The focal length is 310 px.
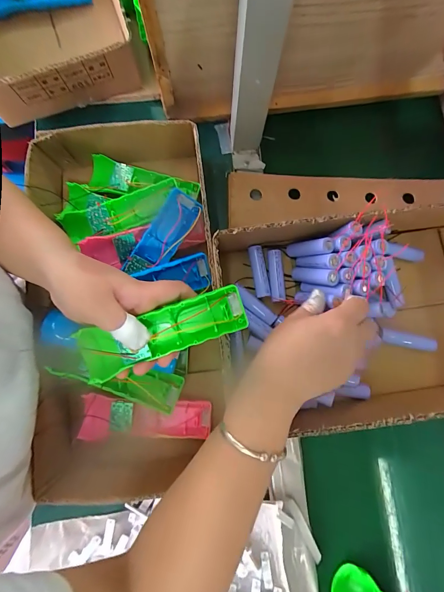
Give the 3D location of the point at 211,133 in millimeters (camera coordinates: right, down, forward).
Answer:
(-16, -256, 472)

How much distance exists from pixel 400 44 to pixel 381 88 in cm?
7.2

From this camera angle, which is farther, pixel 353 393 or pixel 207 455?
pixel 353 393

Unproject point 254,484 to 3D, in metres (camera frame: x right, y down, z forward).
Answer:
(0.025, 0.147, 0.259)

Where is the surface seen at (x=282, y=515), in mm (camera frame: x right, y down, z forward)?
(73, 261, 397)

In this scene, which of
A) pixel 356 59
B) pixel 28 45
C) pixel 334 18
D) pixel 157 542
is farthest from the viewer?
pixel 28 45

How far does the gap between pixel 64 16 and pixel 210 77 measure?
26.8cm

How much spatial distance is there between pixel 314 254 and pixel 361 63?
11.26 inches

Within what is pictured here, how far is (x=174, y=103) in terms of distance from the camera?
0.416m

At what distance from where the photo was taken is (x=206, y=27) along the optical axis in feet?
1.039

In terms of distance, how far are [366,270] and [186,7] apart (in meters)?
0.332

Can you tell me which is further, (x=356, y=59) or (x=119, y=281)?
(x=356, y=59)

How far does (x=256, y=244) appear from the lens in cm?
38.9

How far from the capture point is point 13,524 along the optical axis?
11.12 inches

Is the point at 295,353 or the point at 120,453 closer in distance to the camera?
the point at 295,353

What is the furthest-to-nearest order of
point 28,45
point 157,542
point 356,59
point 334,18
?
point 28,45 > point 356,59 > point 334,18 > point 157,542

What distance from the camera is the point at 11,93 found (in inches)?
14.82

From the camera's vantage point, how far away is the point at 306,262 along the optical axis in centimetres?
38.7

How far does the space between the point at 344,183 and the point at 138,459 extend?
0.460 metres

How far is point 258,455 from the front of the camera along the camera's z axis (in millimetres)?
259

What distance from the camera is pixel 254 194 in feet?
1.430

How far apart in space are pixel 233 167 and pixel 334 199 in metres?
0.155

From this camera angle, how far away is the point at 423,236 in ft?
1.384
